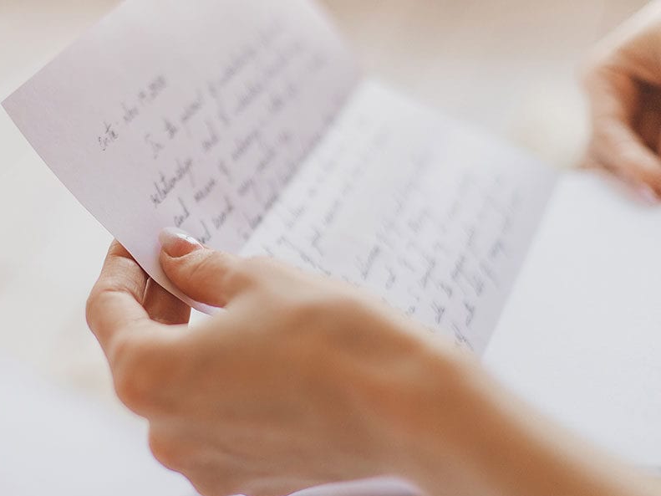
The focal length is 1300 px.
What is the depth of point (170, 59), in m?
0.406
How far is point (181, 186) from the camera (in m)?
0.394
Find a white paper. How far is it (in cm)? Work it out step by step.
Position in the image: (411, 212)
Edges: (293, 179), (529, 243)
Size in the image = sqrt((529 - 293)^2 + (243 - 179)^2) = 245 px
Real size: about 8.5 cm
Depth = focal length * real size / size in the image = 1300 * 8.5 / 245 = 45.1 cm
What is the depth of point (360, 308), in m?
0.319
